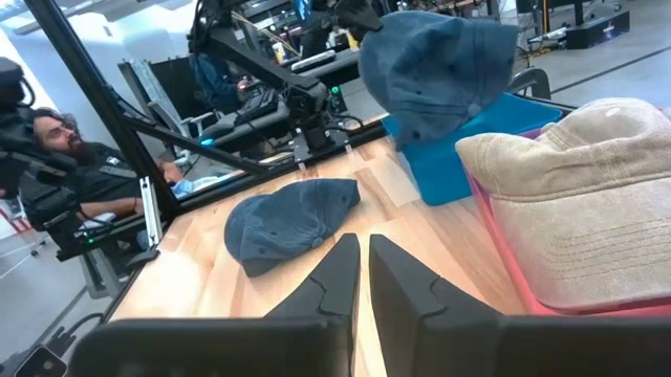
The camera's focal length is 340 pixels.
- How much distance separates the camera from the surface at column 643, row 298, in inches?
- about 6.8in
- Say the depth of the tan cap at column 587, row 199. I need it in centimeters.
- about 21.5cm
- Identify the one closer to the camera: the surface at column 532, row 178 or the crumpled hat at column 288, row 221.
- the surface at column 532, row 178
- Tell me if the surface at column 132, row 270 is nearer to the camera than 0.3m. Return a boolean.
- false
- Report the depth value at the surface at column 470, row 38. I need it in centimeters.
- about 40.7cm
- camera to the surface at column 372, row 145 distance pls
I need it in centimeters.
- about 72.6cm
